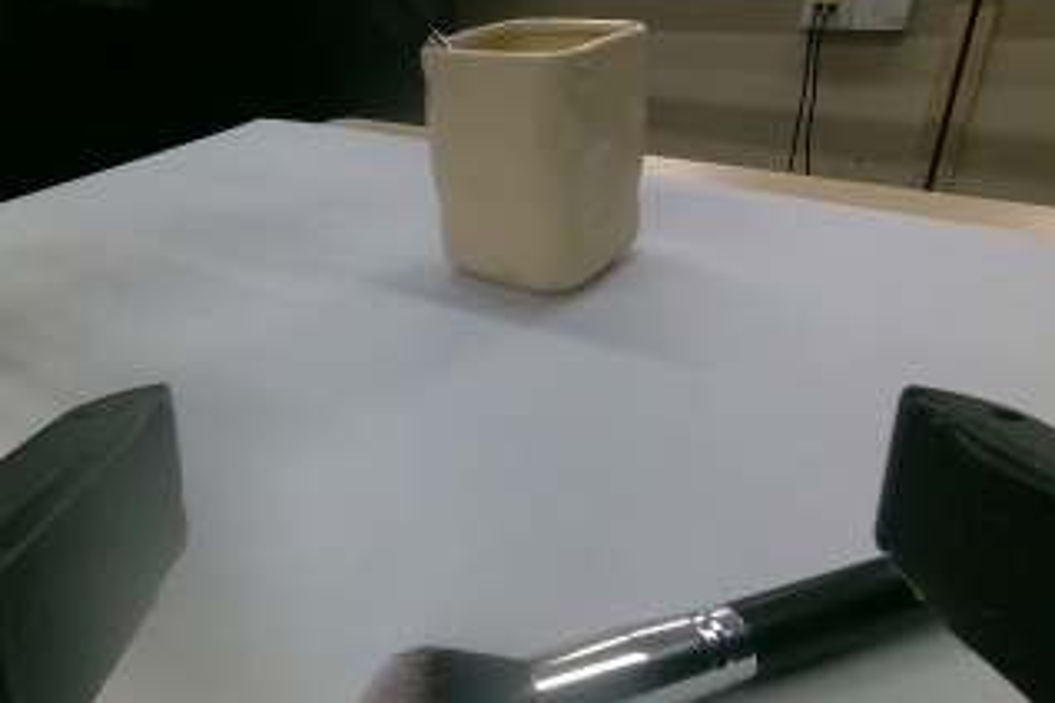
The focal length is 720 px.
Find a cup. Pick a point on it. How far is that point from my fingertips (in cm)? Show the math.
Where the fingertips would meet: at (520, 402), depth ≈ 11.2 cm
Cup: at (535, 81), depth ≈ 28.1 cm
Ahead = object depth - fingertip depth = 28.1 - 11.2 = 16.9 cm
Right of the fingertips ≈ 2.0 cm
Down from the fingertips ≈ -11.6 cm
Total distance = √(ahead² + right² + down²) = √(16.9² + 2.0² + (-11.6)²) = 20.6 cm
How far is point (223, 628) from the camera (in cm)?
19.6
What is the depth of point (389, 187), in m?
0.496
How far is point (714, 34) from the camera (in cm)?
140.8
